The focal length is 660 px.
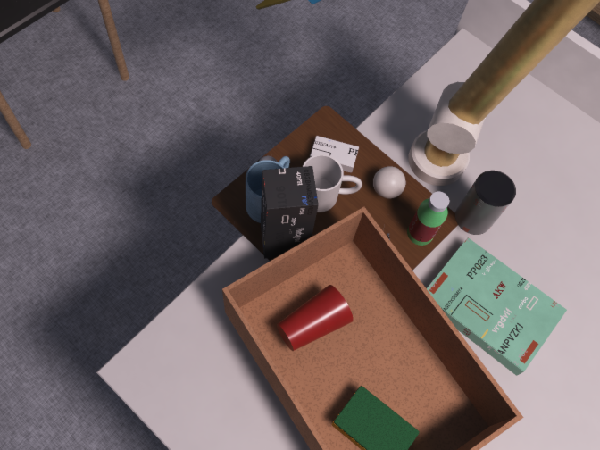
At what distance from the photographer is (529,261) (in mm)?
1157

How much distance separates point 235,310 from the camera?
960mm

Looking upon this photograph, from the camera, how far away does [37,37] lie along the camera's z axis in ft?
7.059

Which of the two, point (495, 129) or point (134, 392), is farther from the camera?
point (495, 129)

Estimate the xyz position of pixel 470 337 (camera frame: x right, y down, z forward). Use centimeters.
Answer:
(27.6, 18.2, 108.4)

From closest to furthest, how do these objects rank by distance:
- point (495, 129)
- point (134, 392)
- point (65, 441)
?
point (134, 392) → point (495, 129) → point (65, 441)

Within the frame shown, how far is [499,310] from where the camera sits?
1082 millimetres

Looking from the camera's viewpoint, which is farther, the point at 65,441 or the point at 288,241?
the point at 65,441

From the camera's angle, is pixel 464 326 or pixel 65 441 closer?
pixel 464 326

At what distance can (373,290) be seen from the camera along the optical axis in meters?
1.110

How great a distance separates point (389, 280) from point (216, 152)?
106.3 cm

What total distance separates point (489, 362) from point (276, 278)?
0.371 m

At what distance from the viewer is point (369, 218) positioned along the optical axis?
1.035 meters

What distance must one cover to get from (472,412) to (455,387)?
0.043 metres

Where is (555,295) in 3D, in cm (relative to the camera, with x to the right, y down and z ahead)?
(43.2, 11.9, 113.4)

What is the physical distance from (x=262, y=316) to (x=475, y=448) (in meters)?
0.378

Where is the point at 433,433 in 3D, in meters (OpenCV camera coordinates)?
(0.205, 0.321, 1.022)

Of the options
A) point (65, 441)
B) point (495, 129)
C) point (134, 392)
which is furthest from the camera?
point (65, 441)

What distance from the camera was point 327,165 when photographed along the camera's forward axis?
1144 millimetres

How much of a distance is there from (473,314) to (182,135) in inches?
48.52

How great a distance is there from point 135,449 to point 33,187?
0.830 m

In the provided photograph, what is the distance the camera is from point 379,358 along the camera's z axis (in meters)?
1.064

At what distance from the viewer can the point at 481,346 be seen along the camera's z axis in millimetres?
1082
